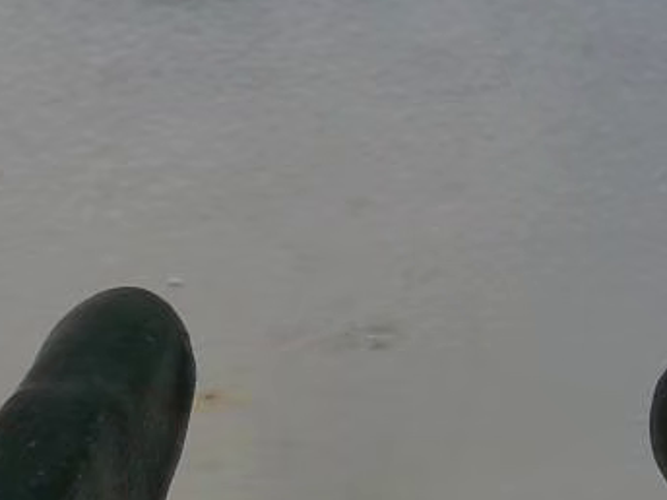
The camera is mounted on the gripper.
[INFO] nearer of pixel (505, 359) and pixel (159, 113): pixel (159, 113)
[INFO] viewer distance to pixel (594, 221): 30.9 centimetres
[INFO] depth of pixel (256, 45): 27.3 centimetres
